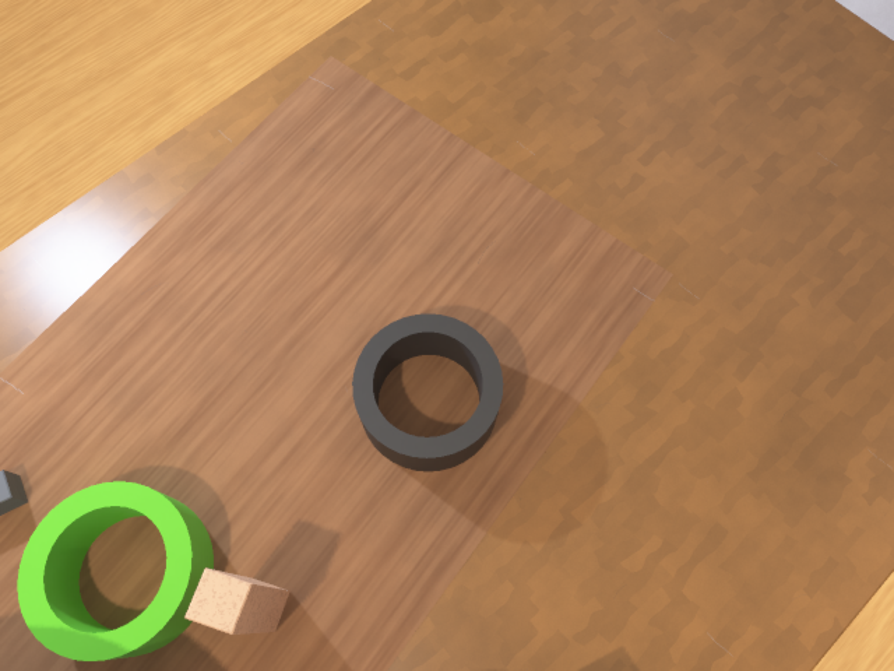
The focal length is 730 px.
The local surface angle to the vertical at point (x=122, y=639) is 90°.
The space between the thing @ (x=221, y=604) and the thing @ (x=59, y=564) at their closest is 0.025 meters.
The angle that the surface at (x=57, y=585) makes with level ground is 90°.
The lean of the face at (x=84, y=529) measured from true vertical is 0°.
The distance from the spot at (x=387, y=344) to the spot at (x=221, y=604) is 0.200 meters.
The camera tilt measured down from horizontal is 69°.
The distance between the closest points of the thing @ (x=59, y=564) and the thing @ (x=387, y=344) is 0.129 meters.
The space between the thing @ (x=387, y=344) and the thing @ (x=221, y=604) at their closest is 0.111 meters.
